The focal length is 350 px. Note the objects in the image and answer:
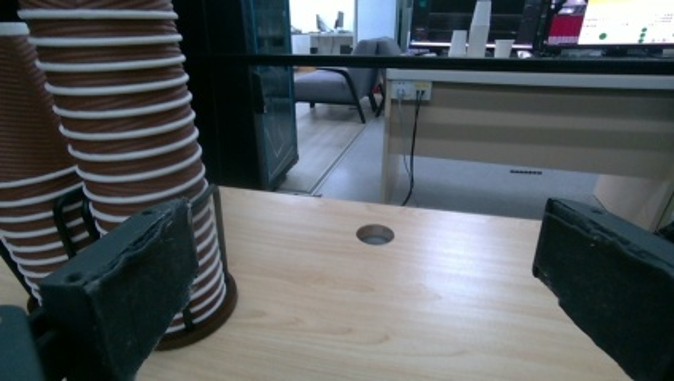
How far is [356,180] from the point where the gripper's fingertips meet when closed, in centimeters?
211.4

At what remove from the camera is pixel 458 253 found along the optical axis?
1.352 ft

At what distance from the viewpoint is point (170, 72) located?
0.232 meters

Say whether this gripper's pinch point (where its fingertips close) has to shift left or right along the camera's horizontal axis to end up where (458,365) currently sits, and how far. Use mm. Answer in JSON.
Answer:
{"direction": "right", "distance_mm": 90}

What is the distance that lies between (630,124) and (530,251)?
138.8cm

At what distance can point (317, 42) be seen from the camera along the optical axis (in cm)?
495.7

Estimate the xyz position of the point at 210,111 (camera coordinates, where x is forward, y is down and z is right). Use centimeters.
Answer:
(153.1, -34.8, -55.6)

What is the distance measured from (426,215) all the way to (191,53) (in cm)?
128.9

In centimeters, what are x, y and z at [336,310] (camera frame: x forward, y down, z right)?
(33.3, 11.6, 0.0)

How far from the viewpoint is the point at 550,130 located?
1.453 metres

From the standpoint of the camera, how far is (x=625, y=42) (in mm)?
1543

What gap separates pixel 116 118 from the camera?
8.58 inches

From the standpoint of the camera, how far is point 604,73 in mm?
1017

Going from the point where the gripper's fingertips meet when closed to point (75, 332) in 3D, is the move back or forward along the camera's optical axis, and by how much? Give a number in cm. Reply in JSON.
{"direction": "back", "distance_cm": 5.7}

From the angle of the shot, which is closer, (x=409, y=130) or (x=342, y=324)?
(x=342, y=324)

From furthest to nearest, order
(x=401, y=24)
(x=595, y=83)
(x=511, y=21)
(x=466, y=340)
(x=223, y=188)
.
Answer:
(x=401, y=24)
(x=511, y=21)
(x=595, y=83)
(x=223, y=188)
(x=466, y=340)

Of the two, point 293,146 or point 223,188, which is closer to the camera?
point 223,188

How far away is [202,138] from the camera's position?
155.0 centimetres

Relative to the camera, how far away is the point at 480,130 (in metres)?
1.520

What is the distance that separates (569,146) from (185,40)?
166.8 cm

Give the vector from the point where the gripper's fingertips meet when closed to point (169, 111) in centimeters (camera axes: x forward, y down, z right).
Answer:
(12.4, -6.0, -12.3)

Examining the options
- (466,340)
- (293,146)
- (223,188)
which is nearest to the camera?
(466,340)

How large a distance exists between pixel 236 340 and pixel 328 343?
8.1 centimetres

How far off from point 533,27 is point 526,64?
853 millimetres

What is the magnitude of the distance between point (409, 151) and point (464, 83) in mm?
382

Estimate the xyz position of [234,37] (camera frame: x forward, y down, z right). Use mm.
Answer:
(1459, -649, -430)
